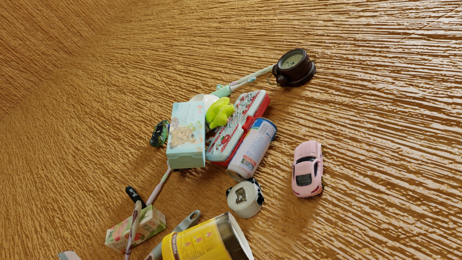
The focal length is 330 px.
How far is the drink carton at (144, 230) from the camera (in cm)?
70.9
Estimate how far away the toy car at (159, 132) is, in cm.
92.9
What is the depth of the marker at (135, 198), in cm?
79.4
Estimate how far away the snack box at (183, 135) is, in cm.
73.6
